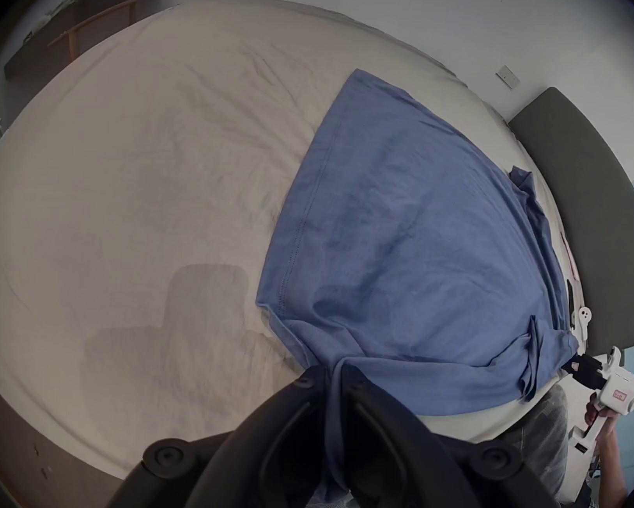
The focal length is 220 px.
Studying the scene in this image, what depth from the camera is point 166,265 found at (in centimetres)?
13.2

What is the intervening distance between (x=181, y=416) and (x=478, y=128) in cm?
81.2

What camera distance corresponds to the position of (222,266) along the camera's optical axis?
0.473 ft

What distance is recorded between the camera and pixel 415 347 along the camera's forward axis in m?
0.161

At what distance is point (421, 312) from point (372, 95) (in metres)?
0.321

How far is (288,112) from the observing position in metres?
0.213

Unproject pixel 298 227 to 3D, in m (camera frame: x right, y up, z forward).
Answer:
(-0.014, 0.020, 0.167)

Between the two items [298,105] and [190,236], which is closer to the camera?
[190,236]

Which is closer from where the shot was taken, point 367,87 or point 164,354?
point 164,354

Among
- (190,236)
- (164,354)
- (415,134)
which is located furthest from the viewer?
(415,134)

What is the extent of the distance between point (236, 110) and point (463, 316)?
1.037 ft

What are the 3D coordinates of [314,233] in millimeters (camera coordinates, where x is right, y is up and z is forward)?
(-2, 15, 167)

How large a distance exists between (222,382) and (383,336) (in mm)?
120

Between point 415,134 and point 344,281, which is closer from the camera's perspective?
point 344,281

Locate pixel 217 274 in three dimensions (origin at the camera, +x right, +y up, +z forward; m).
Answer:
(-0.068, -0.013, 0.142)

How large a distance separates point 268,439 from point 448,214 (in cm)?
27.0

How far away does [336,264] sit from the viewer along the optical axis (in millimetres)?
161

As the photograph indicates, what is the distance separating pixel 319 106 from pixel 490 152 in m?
0.482

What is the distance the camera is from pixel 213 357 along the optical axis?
12.3cm

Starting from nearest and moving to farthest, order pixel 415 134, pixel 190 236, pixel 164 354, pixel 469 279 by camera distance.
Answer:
1. pixel 164 354
2. pixel 190 236
3. pixel 469 279
4. pixel 415 134

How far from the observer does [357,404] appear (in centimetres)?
6.6

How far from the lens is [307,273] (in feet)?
0.501

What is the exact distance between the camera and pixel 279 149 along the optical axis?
0.622ft
